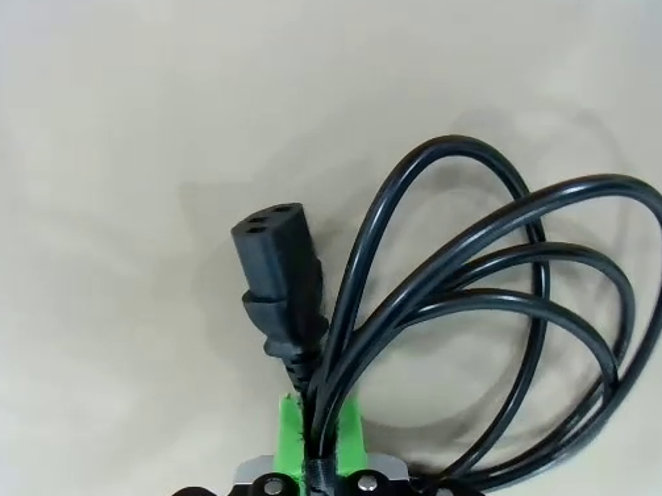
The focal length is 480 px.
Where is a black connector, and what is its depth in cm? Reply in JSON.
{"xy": [280, 265], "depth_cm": 12.0}
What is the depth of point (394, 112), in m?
0.133
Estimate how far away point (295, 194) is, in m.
0.141
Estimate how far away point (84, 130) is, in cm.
12.7
